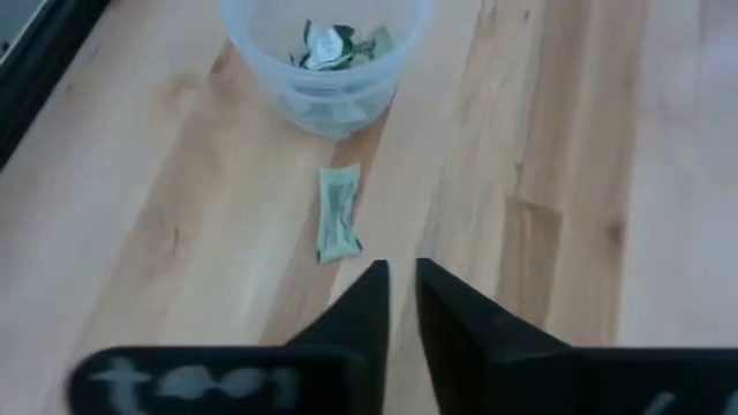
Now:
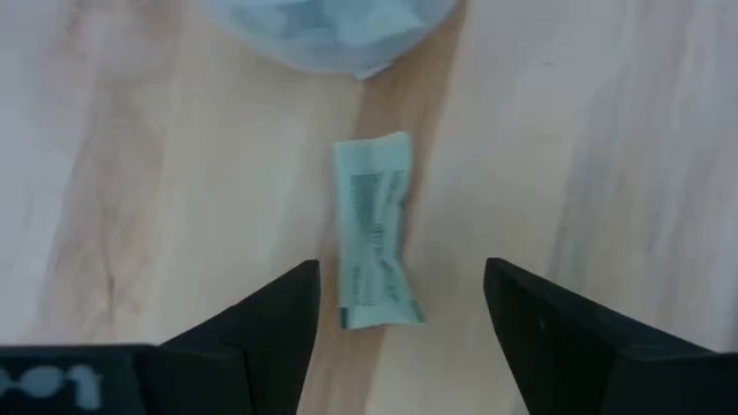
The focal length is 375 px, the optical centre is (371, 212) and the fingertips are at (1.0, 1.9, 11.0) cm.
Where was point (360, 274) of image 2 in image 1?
[329, 232]
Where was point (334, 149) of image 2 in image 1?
[320, 171]
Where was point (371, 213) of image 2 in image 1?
[338, 201]
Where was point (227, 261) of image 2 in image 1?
[253, 223]
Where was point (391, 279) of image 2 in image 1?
[346, 231]
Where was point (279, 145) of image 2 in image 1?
[291, 167]
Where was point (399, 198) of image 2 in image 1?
[352, 195]
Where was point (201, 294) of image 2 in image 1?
[234, 240]
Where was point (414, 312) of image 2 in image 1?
[357, 245]
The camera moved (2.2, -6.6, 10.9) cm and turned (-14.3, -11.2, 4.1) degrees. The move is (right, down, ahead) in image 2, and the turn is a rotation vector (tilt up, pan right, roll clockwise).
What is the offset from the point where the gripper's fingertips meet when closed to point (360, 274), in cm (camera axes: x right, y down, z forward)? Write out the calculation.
Same point in image 1: (329, 232)
Lens distortion: small
Corrected for the turn = (329, 232) rotated by (14.3, 11.2, -4.1) degrees = (401, 138)
Parallax in y = 138 - 274 = -136 px
Pixels from centre = 138 - 212 = -74 px
Depth = (focal length · move down - pixels from centre · move ahead) / parallax = (375 · (-6.6) - (-74) · 10.9) / (-136) = (-2475 - (-806.6)) / (-136) = -1668.4 / (-136) = 12.3 cm
Right of the camera = (x - centre x) · depth / focal length = (360 - 371) · 12.3 / 375 = -0.4 cm
Down from the camera = (y - centre y) · depth / focal length = (274 - 212) · 12.3 / 375 = 2.0 cm
Offset = (right, down, depth) - fingertips = (-0.4, 2.0, 12.3) - (1.0, 1.9, 11.0) = (-1.4, 0.1, 1.3) cm
Between the fingers? maybe
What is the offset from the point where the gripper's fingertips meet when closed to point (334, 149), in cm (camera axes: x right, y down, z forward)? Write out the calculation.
Same point in image 1: (320, 171)
Lens distortion: small
Corrected for the turn = (320, 171) rotated by (14.3, 11.2, -4.1) degrees = (387, 73)
Parallax in y = 73 - 149 = -76 px
Pixels from centre = 73 - 212 = -139 px
Depth = (focal length · move down - pixels from centre · move ahead) / parallax = (375 · (-6.6) - (-139) · 10.9) / (-76) = (-2475 - (-1515.1)) / (-76) = -959.9 / (-76) = 12.6 cm
Right of the camera = (x - centre x) · depth / focal length = (334 - 371) · 12.6 / 375 = -1.2 cm
Down from the camera = (y - centre y) · depth / focal length = (149 - 212) · 12.6 / 375 = -2.1 cm
Offset = (right, down, depth) - fingertips = (-1.2, -2.1, 12.6) - (1.0, 1.9, 11.0) = (-2.2, -4.0, 1.6) cm
Between the fingers? no
